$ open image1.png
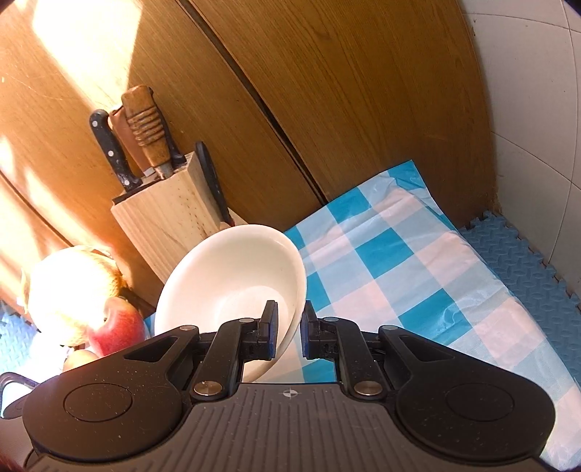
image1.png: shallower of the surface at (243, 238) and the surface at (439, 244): the surface at (243, 238)
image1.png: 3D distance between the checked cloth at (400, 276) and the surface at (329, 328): 20.7 cm
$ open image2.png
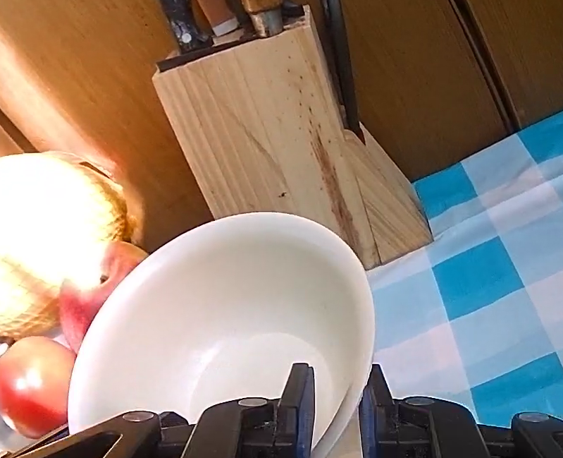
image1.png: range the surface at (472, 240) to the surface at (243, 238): 58.2 cm
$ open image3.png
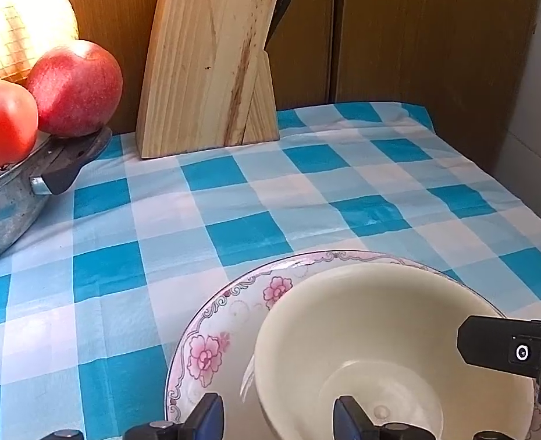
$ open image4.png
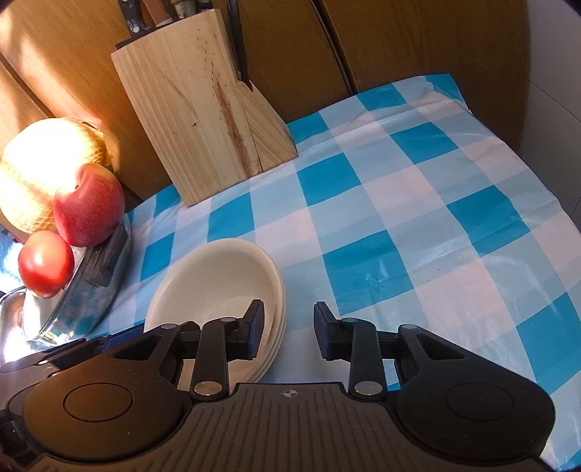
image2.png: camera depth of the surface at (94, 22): 37.9 cm
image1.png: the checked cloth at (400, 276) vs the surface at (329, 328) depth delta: 17.8 cm
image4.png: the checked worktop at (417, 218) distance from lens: 20.0 cm
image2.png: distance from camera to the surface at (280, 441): 9.2 cm
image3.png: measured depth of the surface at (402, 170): 45.6 cm
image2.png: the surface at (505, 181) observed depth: 40.2 cm
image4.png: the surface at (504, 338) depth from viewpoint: 12.5 cm
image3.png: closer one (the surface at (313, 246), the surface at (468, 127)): the surface at (313, 246)
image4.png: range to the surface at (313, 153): 29.6 cm
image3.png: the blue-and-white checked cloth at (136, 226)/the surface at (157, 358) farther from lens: the blue-and-white checked cloth at (136, 226)
